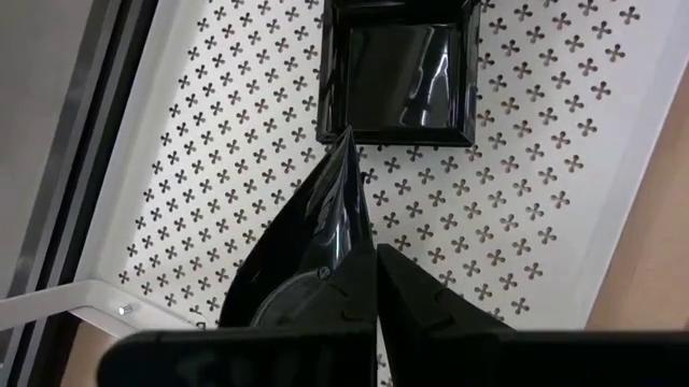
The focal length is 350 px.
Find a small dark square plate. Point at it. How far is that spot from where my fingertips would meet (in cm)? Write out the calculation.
Where the fingertips would meet: pixel (379, 257), depth ≈ 11.0 cm
Small dark square plate: pixel (401, 44), depth ≈ 15.0 cm
Ahead = object depth - fingertip depth = 15.0 - 11.0 = 4.0 cm
Right of the fingertips ≈ 1.3 cm
Down from the fingertips ≈ -8.5 cm
Distance = sqrt(ahead^2 + right^2 + down^2) = sqrt(4.0^2 + 1.3^2 + (-8.5)^2) = 9.5 cm
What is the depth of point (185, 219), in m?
0.183
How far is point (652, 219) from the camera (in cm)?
13.9
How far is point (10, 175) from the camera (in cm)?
20.2
